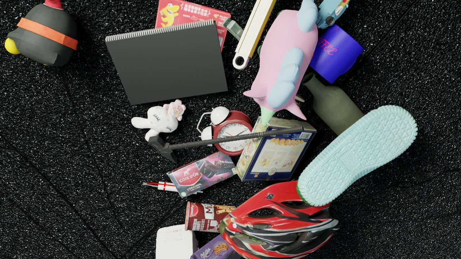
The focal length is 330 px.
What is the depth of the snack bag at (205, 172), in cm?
78.0
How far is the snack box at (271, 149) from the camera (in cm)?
72.7
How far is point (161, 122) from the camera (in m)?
0.688
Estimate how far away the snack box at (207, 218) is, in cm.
82.5
